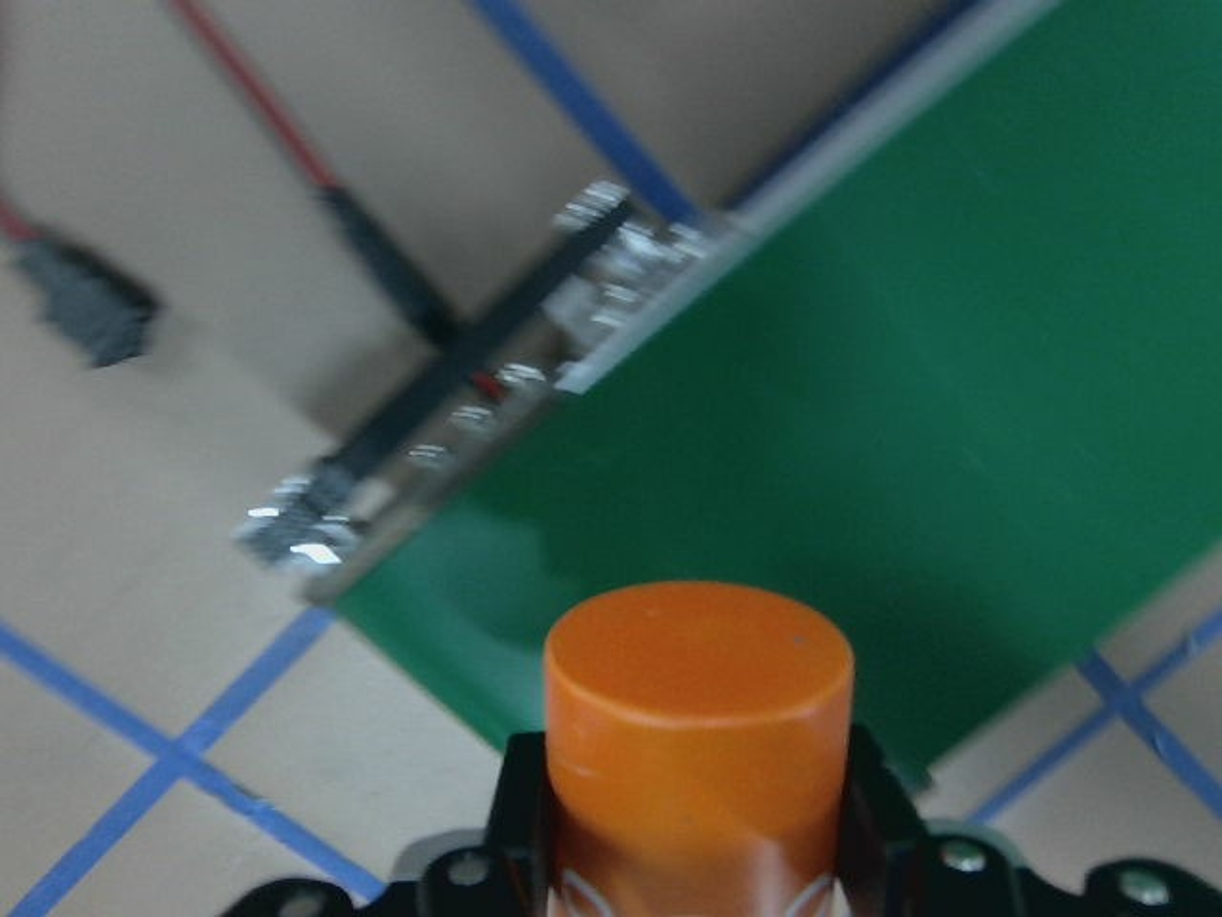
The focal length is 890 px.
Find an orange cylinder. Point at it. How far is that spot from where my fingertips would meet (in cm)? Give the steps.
Where the fingertips would meet: at (684, 779), depth ≈ 16.0 cm
Orange cylinder: at (701, 696), depth ≈ 12.4 cm
Forward = object depth - fingertip depth = 12.4 - 16.0 = -3.6 cm
Right of the fingertips ≈ 0.0 cm
Down from the fingertips ≈ -2.5 cm
Straight-line distance = sqrt(forward^2 + right^2 + down^2) = sqrt((-3.6)^2 + 0.0^2 + (-2.5)^2) = 4.4 cm
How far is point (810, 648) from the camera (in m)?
0.136
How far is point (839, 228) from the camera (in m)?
0.197
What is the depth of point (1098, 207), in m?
0.201
